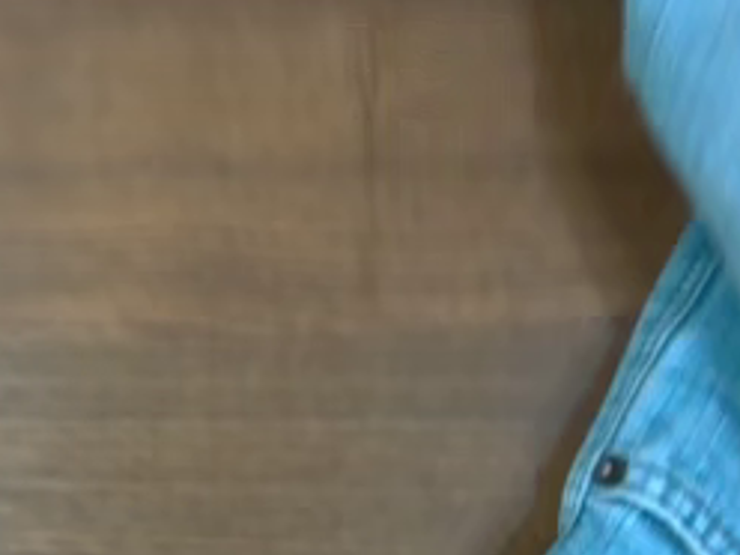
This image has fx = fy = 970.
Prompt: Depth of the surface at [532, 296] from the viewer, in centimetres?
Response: 29.3 cm

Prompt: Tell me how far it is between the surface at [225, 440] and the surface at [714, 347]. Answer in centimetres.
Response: 13.6 cm

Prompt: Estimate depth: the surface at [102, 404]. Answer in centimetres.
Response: 26.6 cm

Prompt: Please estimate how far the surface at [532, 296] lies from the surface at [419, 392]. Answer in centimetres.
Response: 4.3 cm

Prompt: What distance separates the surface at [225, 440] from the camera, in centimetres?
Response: 26.9 cm

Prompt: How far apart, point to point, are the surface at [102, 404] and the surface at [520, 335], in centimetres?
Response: 11.9 cm

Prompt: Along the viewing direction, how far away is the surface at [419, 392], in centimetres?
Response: 28.1 cm

